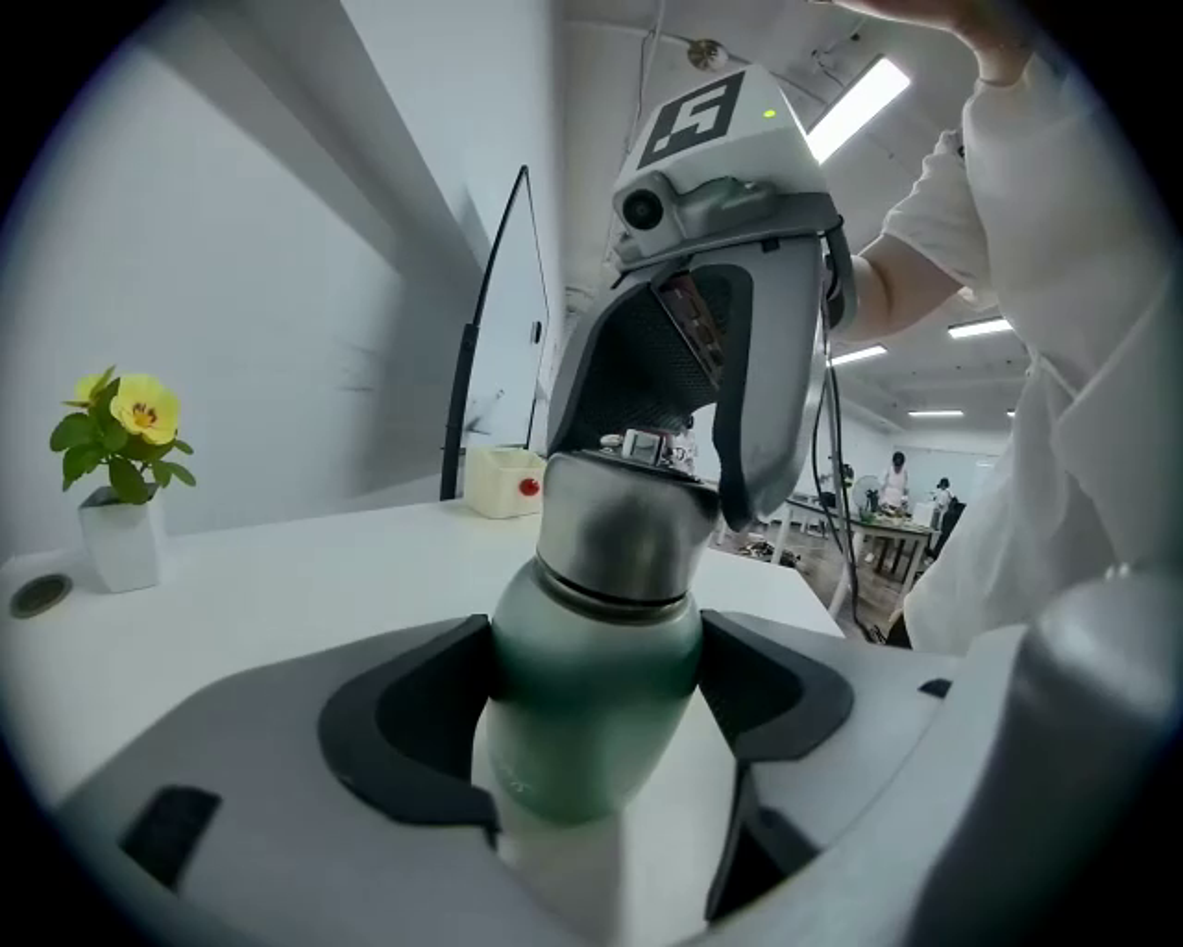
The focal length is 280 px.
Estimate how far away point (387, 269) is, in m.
0.574
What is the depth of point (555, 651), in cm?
7.3
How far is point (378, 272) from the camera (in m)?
0.546
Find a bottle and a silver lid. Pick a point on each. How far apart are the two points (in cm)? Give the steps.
Bottle: at (597, 629), depth ≈ 7.3 cm
Silver lid: at (625, 531), depth ≈ 7.1 cm
Offset in the image plane ≈ 3.0 cm
Depth offset = 7.3 - 7.1 = 0.2 cm
Straight-line distance = sqrt(offset in the image plane^2 + depth offset^2) = sqrt(3.0^2 + 0.2^2) = 3.0 cm
